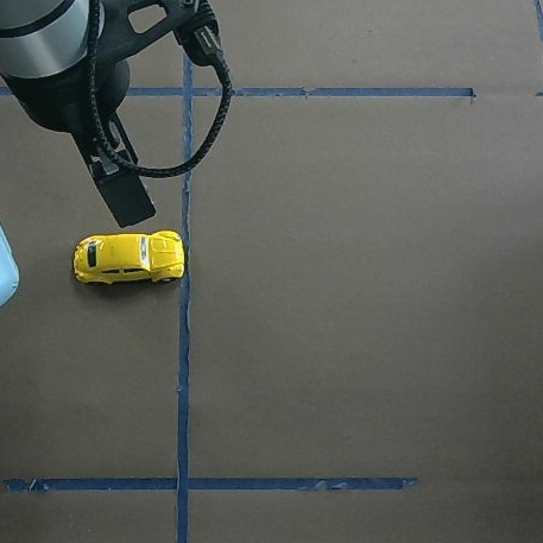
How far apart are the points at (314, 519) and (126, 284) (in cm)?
27.8
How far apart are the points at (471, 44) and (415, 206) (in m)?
0.208
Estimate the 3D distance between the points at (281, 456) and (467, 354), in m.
0.205
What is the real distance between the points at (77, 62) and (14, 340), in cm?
40.6
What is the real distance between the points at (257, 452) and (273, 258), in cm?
18.6
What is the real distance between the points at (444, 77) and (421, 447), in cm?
39.0
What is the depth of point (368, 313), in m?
0.817
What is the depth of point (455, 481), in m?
0.760
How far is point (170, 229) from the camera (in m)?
0.827
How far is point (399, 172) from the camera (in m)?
0.865
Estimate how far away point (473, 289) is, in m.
0.823
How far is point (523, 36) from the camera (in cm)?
93.1
